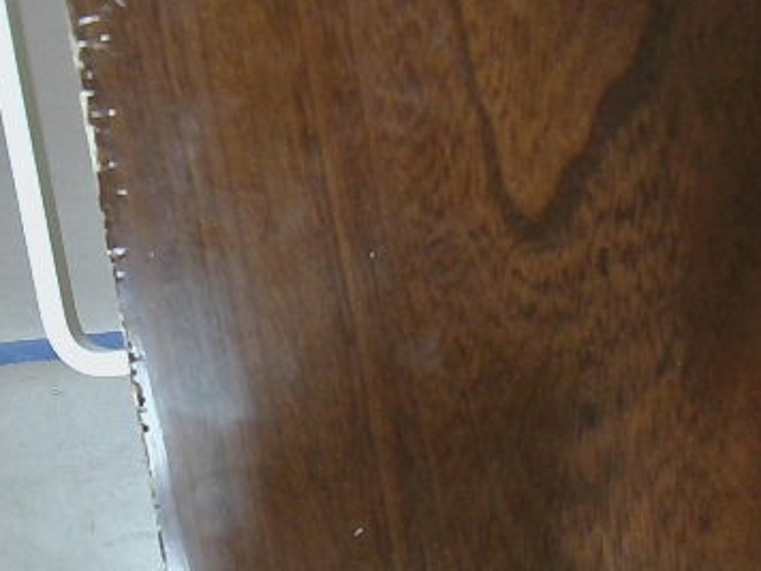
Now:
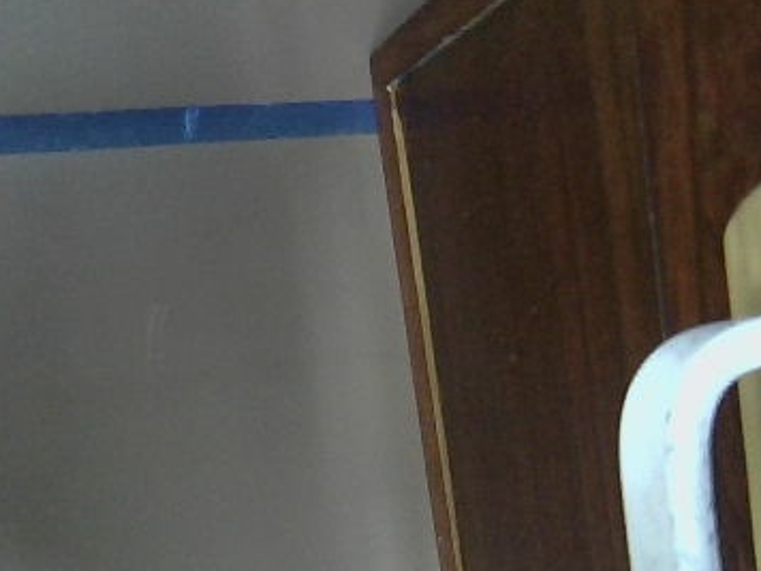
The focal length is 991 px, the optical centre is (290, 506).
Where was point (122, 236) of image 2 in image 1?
out of view
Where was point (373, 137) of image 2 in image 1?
out of view
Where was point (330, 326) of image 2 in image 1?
out of view
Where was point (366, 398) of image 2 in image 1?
out of view
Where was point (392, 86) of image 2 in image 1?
out of view
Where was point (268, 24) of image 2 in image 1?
out of view
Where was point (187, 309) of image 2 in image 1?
out of view
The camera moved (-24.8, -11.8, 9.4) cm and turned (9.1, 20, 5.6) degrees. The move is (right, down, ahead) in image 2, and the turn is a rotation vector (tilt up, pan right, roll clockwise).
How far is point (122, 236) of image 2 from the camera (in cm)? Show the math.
Match in image 1: out of view, so can't triangulate
Depth ≈ 27.2 cm
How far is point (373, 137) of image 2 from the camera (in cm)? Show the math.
Match in image 1: out of view, so can't triangulate
Depth ≈ 29.2 cm
